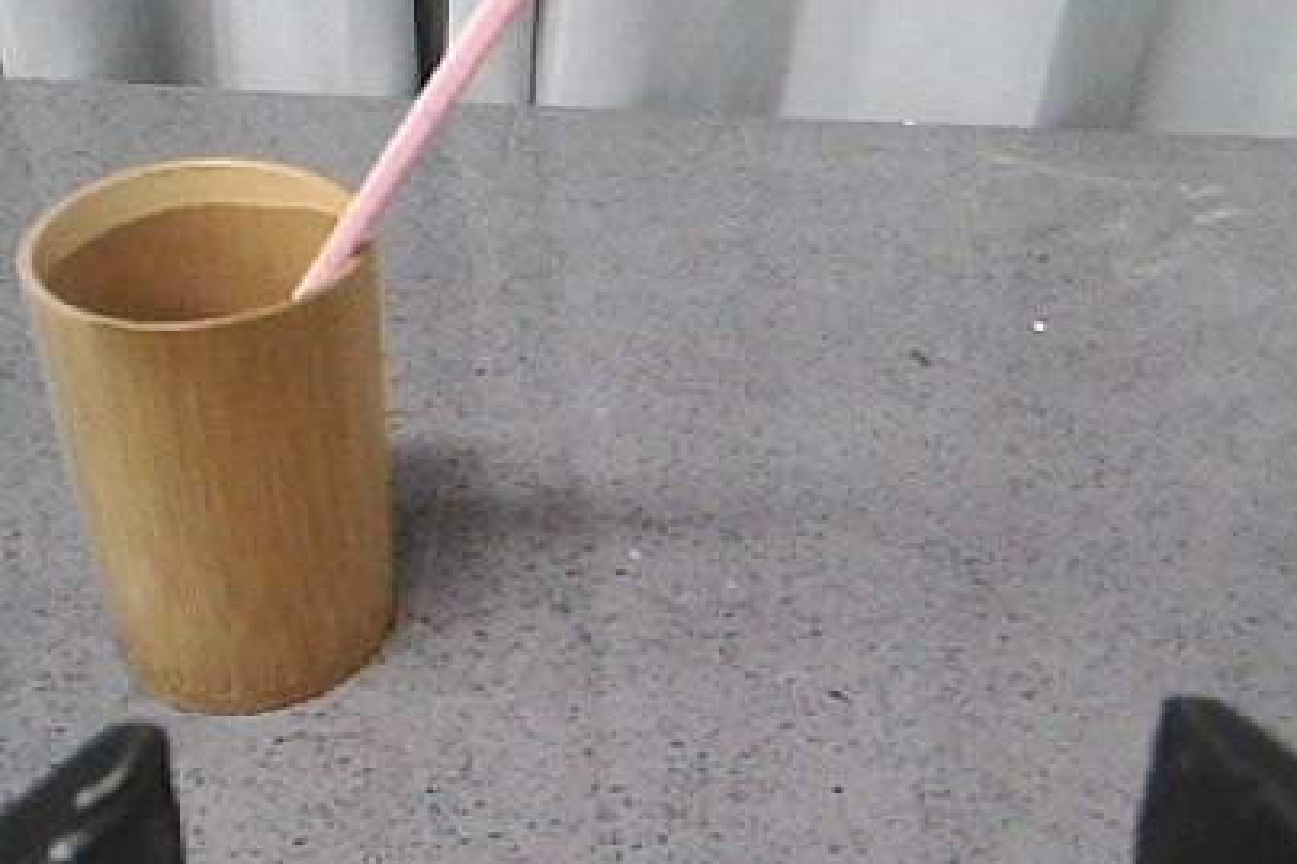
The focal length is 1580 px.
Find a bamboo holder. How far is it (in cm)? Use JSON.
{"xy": [223, 403], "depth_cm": 36.3}
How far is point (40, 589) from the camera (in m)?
0.462
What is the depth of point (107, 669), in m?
0.438
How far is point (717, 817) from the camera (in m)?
0.409
